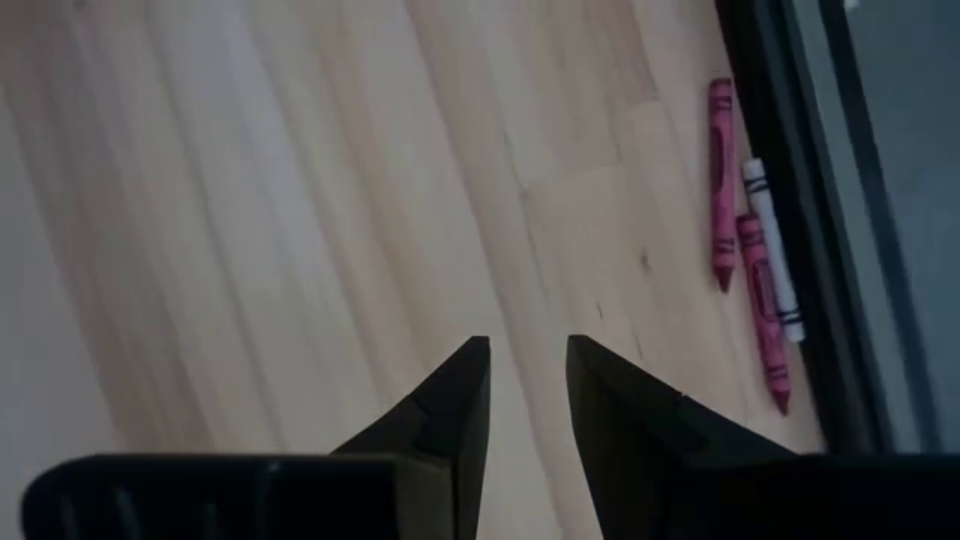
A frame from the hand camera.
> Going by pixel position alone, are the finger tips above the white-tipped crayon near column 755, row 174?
No.
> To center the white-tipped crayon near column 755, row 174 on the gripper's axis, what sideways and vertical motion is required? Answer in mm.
106 millimeters to the right, 21 millimeters up.
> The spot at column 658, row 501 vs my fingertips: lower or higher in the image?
Lower.
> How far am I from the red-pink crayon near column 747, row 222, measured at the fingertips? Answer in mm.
150 millimeters.
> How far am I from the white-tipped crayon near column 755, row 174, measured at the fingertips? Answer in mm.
159 millimeters.
